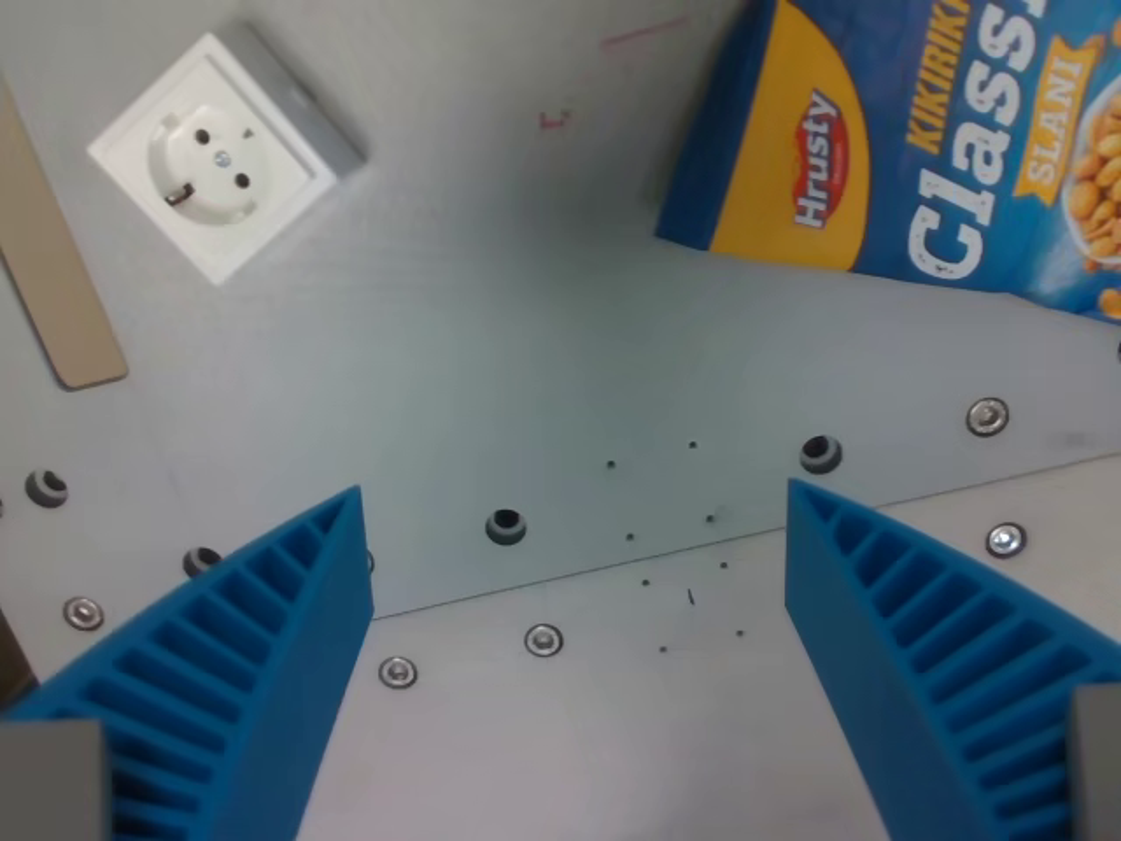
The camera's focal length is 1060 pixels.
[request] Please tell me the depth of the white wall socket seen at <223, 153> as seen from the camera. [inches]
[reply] The white wall socket seen at <223, 153> sits about 14 in away.
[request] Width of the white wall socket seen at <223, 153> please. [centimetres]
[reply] That'd be about 7 cm.
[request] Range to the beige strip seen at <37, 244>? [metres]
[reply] Depth: 0.42 m.
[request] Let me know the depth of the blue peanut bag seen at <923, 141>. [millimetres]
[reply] It's 369 mm away.
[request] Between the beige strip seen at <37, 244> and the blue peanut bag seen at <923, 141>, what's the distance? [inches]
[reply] Straight line: 13 in.
